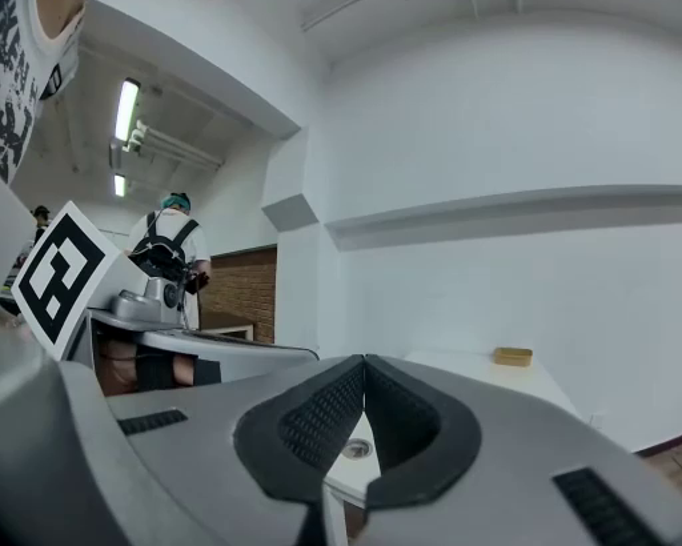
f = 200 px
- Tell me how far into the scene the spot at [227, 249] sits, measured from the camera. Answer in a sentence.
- From the viewpoint of this photo, the spot at [227, 249] is 214.3 cm away.
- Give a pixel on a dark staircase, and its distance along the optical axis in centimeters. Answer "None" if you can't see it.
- None
